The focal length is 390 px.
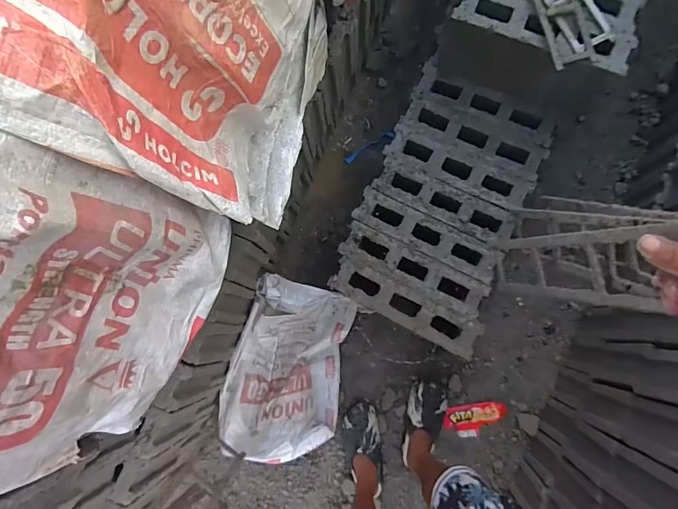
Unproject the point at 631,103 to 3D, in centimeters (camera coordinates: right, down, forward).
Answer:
(94.6, -48.8, 123.7)

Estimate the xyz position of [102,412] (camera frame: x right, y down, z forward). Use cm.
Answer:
(-30.7, 20.6, 50.9)

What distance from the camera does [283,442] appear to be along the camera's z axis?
1.129 metres

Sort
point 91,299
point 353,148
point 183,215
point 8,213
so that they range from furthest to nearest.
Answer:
point 353,148 → point 183,215 → point 91,299 → point 8,213

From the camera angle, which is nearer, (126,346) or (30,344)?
(30,344)

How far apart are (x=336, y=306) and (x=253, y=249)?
0.429m

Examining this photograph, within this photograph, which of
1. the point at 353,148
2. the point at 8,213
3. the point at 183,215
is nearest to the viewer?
the point at 8,213

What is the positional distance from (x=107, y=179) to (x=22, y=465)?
341 millimetres

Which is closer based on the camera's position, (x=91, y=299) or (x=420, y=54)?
(x=91, y=299)

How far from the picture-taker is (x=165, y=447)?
2.912 ft

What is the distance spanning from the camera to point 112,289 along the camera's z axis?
46.4 cm

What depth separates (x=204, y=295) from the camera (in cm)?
59.3

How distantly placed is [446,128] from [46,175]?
3.140 feet

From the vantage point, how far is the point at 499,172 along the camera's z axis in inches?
41.27

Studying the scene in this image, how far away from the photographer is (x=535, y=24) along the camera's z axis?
2.858 feet

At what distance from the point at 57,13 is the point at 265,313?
930 millimetres

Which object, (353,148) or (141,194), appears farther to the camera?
(353,148)

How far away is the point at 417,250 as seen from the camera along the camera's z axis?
1034 millimetres

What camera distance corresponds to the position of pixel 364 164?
135.4 centimetres

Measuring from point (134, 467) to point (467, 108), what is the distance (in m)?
1.191

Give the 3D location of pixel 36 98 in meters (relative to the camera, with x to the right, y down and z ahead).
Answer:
(-0.241, -0.124, 0.313)

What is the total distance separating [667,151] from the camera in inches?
42.52

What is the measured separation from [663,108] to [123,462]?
1.768 metres
